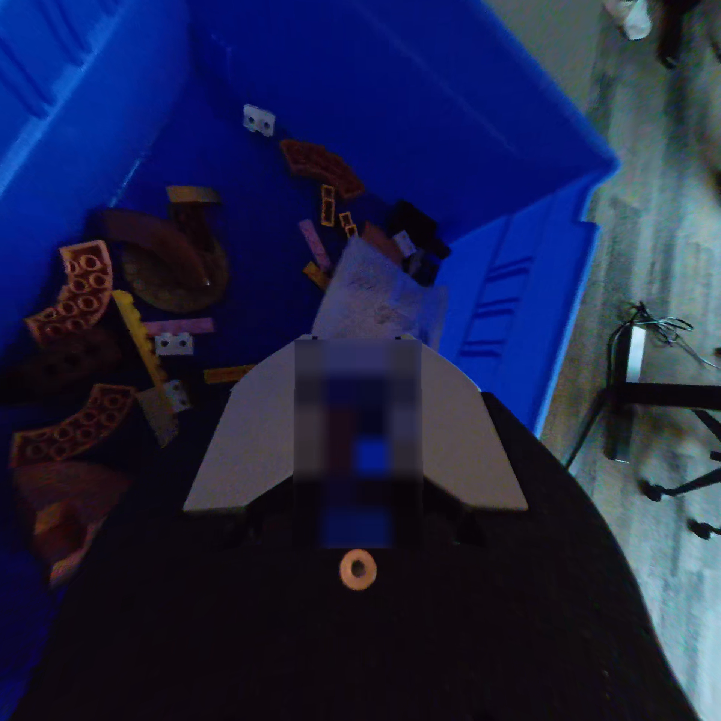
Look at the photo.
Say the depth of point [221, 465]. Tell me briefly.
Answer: Maybe 70 millimetres.
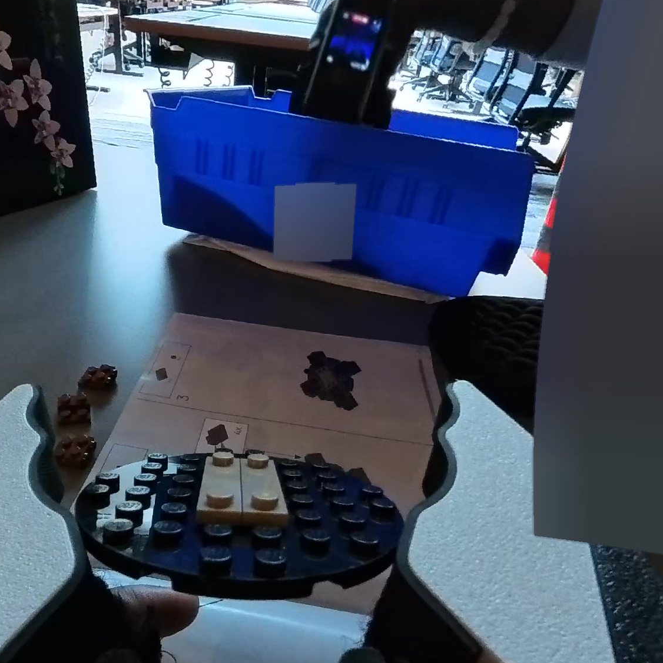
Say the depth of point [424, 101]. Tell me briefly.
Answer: Maybe 5491 millimetres.
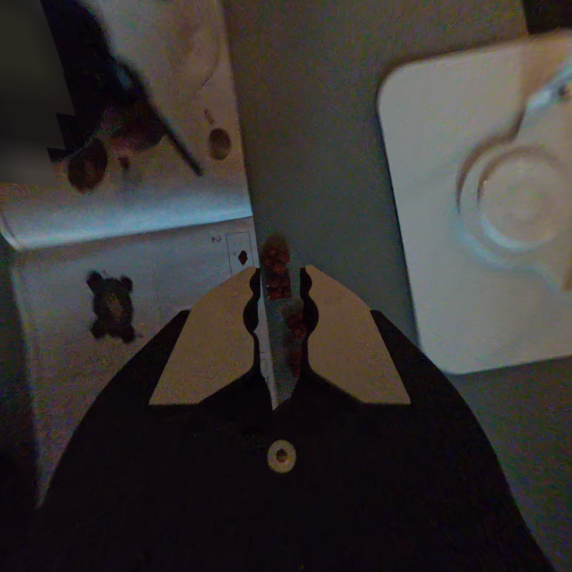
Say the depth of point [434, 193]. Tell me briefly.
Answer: Maybe 180 millimetres.
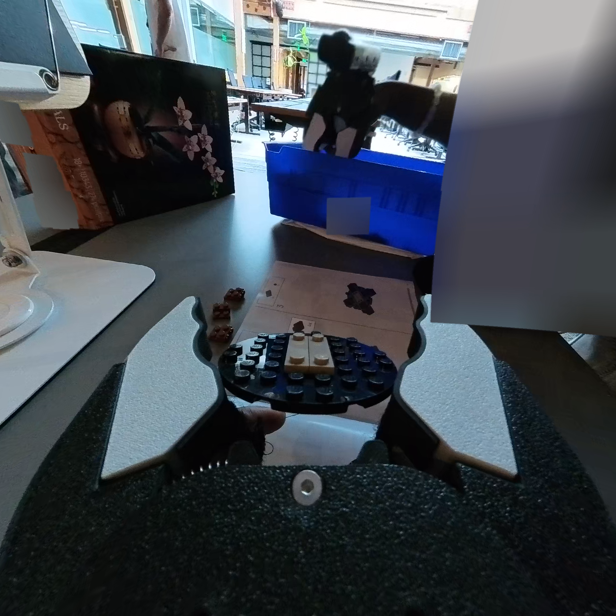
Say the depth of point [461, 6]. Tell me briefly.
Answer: Maybe 4699 millimetres.
